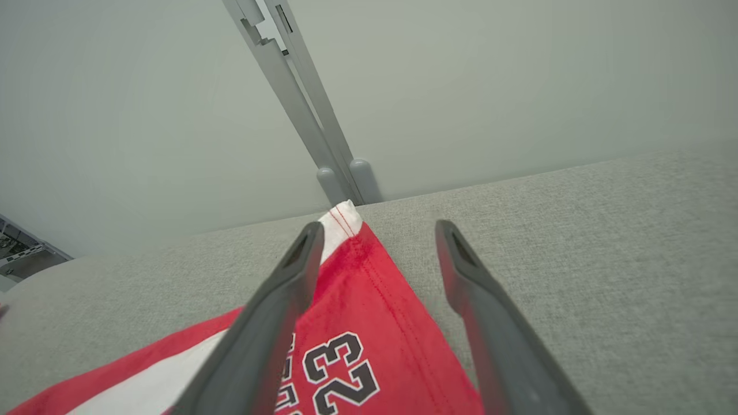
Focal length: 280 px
closer one (point (636,109), point (545,18)): Point (545,18)
closer one (point (68,385), point (668,347)): Point (668,347)
closer one (point (488,194), point (548,213)): Point (548,213)
point (68,385) to point (473,203) dist: 34.5 centimeters
point (473,203) depth from viewpoint: 23.2 centimeters
estimated 3D distance, point (548,213) to point (488,194): 4.7 centimeters
